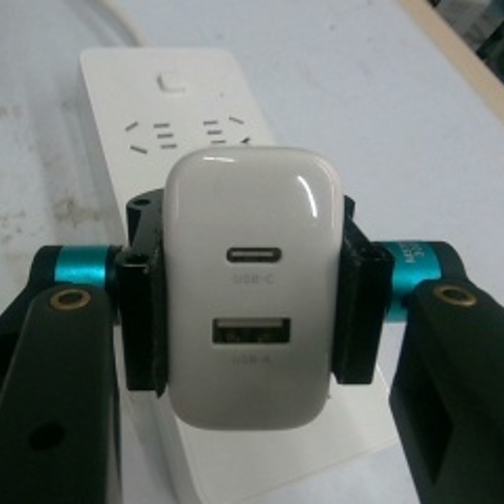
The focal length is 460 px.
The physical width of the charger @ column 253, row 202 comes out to 3.4 centimetres.
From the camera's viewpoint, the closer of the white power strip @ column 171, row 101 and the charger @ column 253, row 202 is the charger.
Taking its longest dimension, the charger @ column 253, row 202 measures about 6.0 centimetres.
